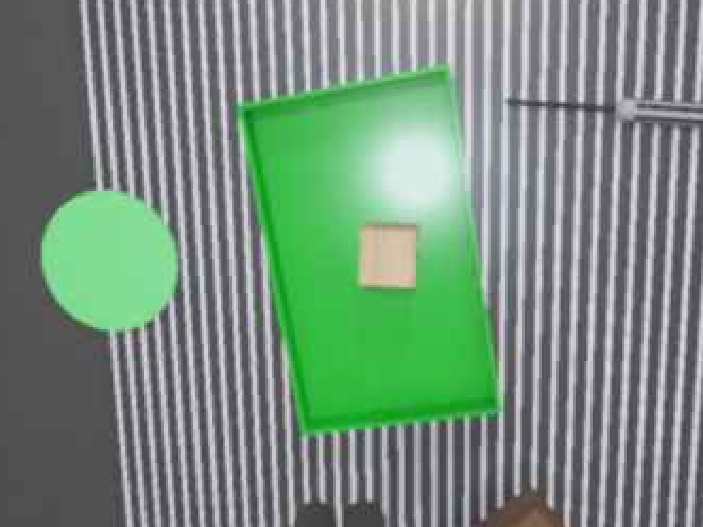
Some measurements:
Along the camera's viewing axis, pixel <294, 117> is 431 mm out.
Going straight from the coaster near <111, 260> to the tray near <313, 243> covers 136 mm.
In camera coordinates, the tray near <313, 243> has a depth of 444 mm.
The z-distance from the camera to the coaster near <111, 260> is 462 mm.
The z-distance from the camera to the screwdriver near <646, 111> is 396 mm.
